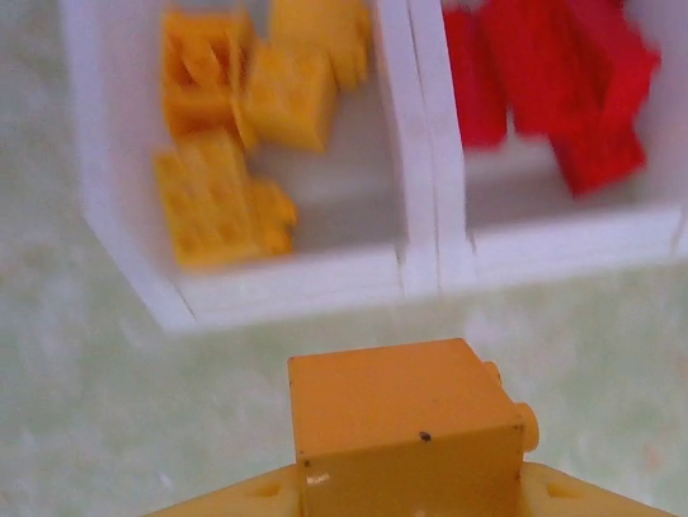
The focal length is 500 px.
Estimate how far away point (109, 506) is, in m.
0.241
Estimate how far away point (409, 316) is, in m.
0.249
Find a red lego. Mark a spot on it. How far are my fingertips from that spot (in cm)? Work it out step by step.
Where the fingertips would meet: at (411, 460), depth ≈ 9.5 cm
Red lego: at (597, 159), depth ≈ 23.1 cm
Forward = object depth − fingertip depth = 23.1 − 9.5 = 13.6 cm
Right of the fingertips ≈ 8.8 cm
Down from the fingertips ≈ -9.7 cm
Total distance = √(forward² + right² + down²) = √(13.6² + 8.8² + (-9.7)²) = 18.9 cm
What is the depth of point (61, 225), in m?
0.246
